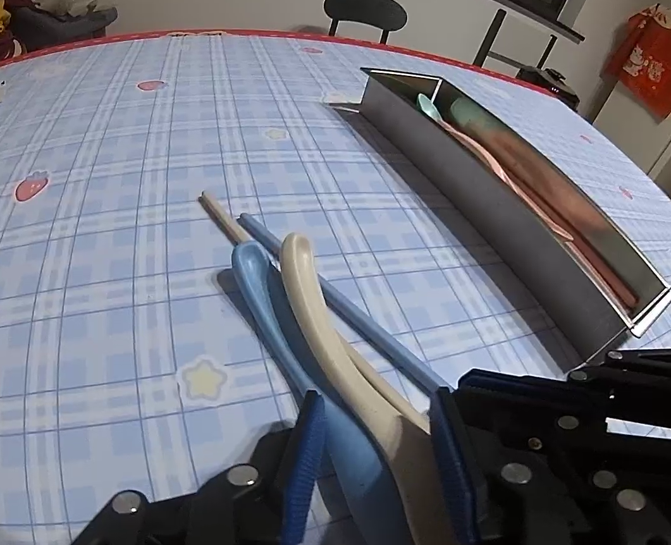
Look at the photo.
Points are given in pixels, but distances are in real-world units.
**Q: distance between pixel <248, 160> and pixel <660, 46>? A rough figure will do. Reply in plain English.**
Just about 2044 millimetres.

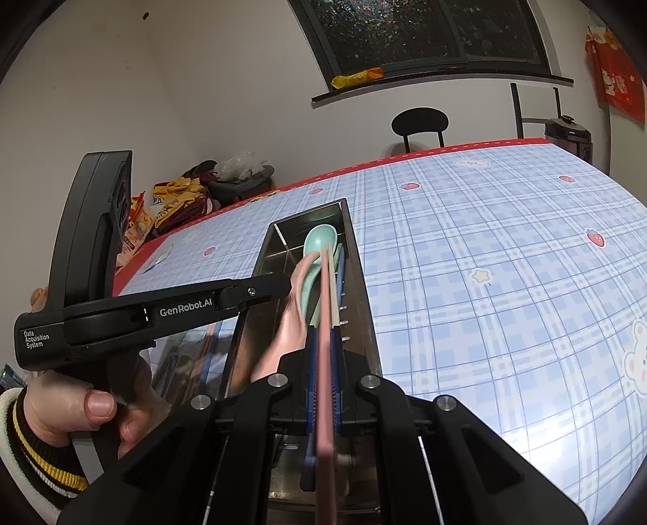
**Q: distance between pixel <268, 120> and pixel <343, 130>? A rough figure will do. Reply in plain English.**
Just about 379 millimetres.

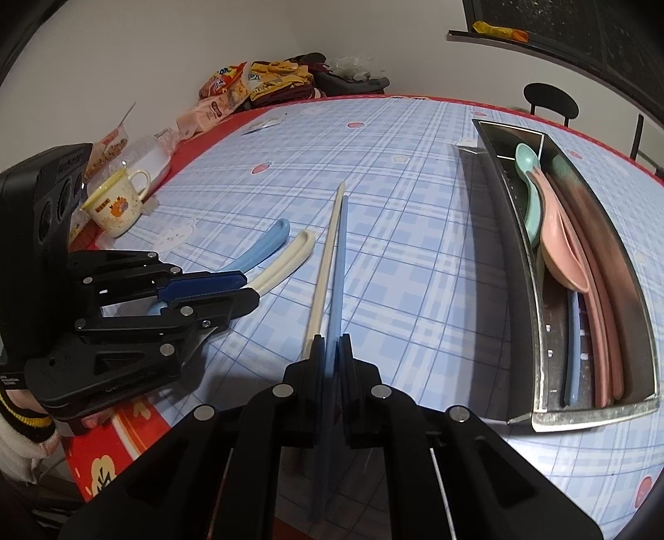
**Q: distance between pixel <537, 184> and pixel <198, 425>? A rough figure will do. Reply in plain English.**
Just about 262 millimetres.

